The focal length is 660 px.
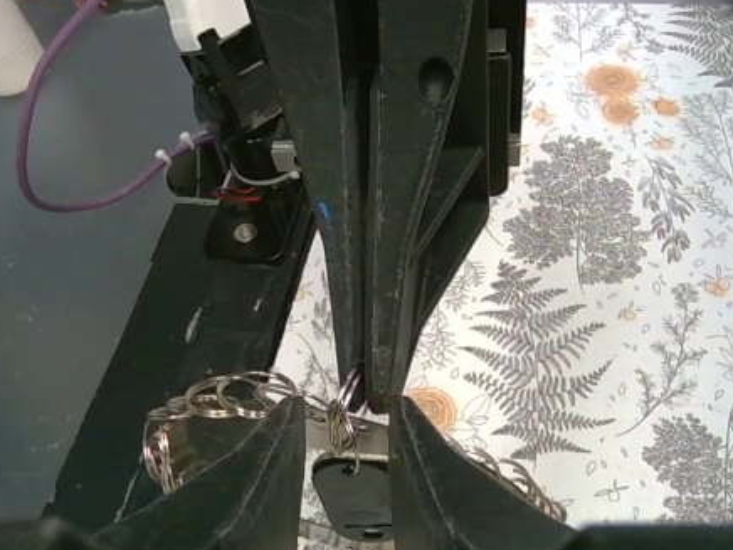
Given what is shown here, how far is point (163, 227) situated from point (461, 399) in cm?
29.6

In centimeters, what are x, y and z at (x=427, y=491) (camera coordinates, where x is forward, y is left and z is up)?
(8.8, -0.8, -2.9)

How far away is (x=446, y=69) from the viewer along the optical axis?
148 millimetres

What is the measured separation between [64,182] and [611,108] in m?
0.499

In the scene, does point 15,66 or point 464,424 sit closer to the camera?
point 464,424

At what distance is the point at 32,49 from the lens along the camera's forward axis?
0.703 meters

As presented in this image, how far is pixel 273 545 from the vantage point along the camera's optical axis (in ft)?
0.289

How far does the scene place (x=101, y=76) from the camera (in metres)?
0.710

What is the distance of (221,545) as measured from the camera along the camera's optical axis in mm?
65

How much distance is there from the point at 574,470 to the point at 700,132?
321 millimetres

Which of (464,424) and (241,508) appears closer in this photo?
(241,508)

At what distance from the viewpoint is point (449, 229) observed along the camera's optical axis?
188 mm

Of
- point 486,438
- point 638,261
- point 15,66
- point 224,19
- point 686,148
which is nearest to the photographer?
point 486,438

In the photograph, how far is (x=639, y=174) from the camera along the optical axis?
0.540 meters

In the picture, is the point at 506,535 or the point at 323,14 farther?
the point at 323,14

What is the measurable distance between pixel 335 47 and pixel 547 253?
38.3 cm

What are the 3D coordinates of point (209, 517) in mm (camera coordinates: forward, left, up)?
(77, 19, -29)

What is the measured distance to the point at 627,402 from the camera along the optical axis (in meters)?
0.424

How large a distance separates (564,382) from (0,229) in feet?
1.638

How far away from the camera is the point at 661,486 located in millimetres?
390

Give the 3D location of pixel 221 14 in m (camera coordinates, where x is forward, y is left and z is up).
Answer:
(0.448, 0.097, 0.172)

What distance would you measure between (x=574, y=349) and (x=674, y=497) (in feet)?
0.370

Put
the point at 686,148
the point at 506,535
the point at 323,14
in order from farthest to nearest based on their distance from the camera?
the point at 686,148, the point at 323,14, the point at 506,535
